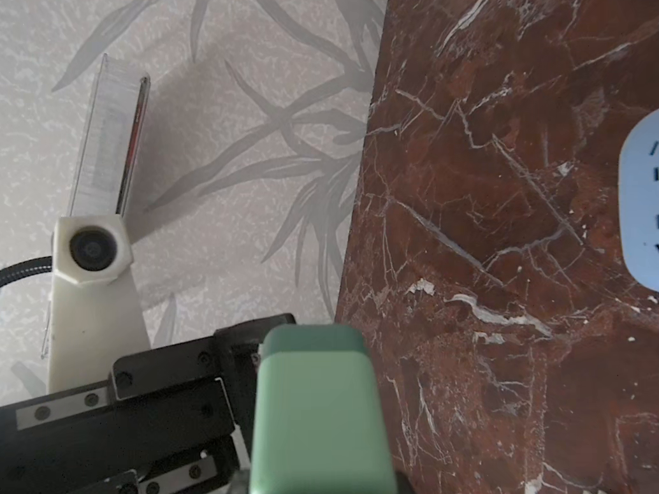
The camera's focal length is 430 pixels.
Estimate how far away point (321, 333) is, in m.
0.107
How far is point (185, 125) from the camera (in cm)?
66.8
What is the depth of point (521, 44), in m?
0.388
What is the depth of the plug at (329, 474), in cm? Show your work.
True size ≈ 2.6 cm
Endpoints: (249, 474), (394, 474)
Size in pixels = 394 - 249 = 145 px
Depth = focal length * true size / size in pixels = 430 * 2.6 / 145 = 7.7 cm
